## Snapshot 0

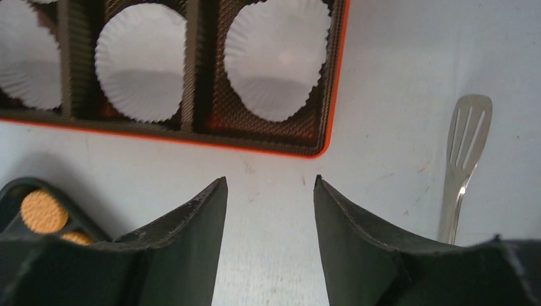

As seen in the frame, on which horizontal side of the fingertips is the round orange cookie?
left
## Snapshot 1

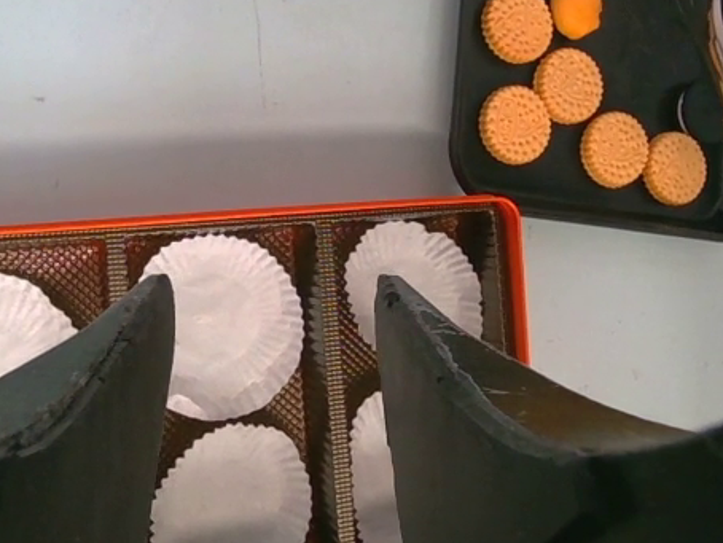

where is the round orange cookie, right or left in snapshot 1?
right
